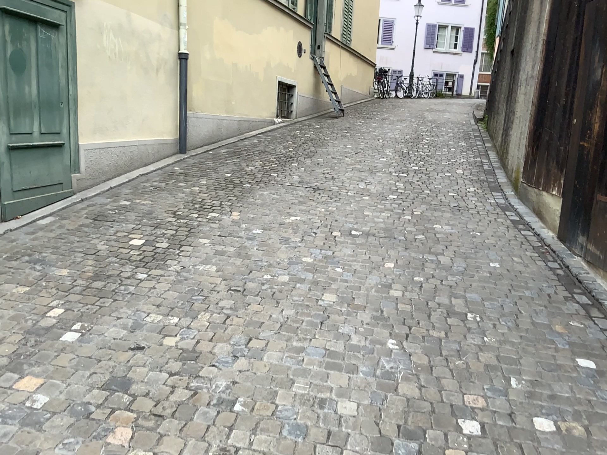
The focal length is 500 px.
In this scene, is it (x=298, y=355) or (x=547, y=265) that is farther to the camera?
(x=547, y=265)

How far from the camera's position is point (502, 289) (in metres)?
3.69

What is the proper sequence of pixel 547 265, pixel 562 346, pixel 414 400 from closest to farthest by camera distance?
pixel 414 400, pixel 562 346, pixel 547 265

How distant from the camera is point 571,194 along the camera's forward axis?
4391 millimetres

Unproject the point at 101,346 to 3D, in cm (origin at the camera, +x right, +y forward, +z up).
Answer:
(-103, 266, -62)

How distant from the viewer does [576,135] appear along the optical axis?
4383 millimetres

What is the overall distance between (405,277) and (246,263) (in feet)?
3.96

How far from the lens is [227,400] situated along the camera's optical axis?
2309 mm

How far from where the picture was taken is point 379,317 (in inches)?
124

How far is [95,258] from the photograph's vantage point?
374cm

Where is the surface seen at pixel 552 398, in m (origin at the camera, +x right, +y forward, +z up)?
(1.25, 2.48, -0.84)

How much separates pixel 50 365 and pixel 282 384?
3.75 ft

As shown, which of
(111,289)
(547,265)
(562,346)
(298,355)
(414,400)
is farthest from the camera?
(547,265)

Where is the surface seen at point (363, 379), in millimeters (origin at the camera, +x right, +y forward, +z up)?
(323, 2535, -761)

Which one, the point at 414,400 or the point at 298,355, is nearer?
the point at 414,400

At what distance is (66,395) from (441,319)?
2153 millimetres

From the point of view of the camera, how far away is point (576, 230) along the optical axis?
14.2 ft

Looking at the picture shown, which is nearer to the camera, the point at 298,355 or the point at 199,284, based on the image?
the point at 298,355

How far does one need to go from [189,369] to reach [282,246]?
1850 millimetres

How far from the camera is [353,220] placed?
197 inches

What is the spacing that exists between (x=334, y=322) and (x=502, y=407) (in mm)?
1050

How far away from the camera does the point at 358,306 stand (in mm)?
3295

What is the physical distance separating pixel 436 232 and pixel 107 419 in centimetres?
350
